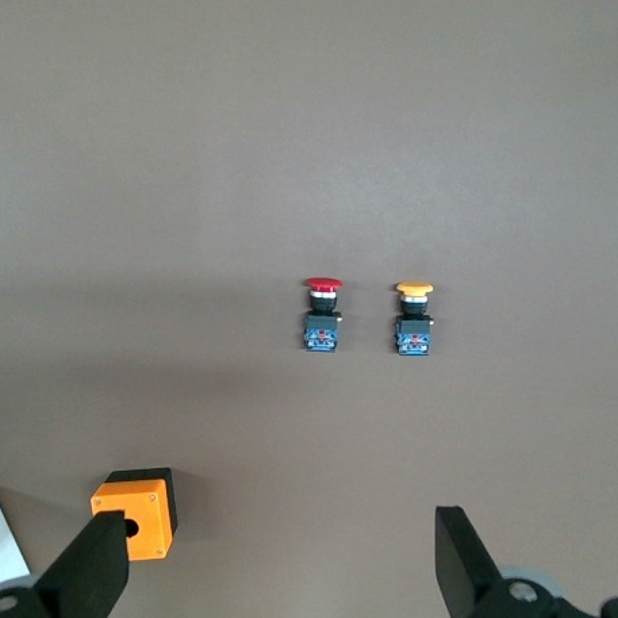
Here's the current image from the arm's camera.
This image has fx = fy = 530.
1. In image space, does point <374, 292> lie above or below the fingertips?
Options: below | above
above
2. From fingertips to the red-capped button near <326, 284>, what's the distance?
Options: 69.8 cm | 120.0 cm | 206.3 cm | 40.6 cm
40.6 cm
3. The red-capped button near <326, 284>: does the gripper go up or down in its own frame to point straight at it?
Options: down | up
up
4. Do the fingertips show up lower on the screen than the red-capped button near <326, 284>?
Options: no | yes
yes
